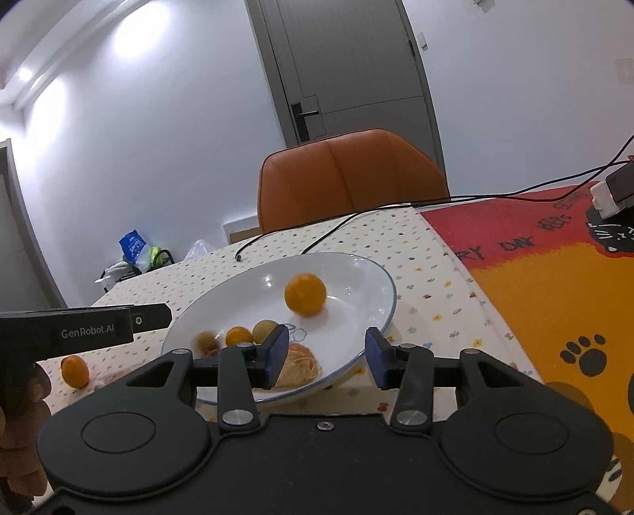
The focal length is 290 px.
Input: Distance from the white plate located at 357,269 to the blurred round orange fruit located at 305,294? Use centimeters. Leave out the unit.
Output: 5.5
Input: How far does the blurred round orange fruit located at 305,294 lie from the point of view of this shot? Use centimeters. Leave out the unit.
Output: 26.3
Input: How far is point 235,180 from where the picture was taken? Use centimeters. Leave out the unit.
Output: 167.5
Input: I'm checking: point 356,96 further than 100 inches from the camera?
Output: No
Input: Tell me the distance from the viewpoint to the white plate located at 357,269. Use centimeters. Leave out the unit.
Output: 28.0
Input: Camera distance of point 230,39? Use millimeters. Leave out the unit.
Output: 1317
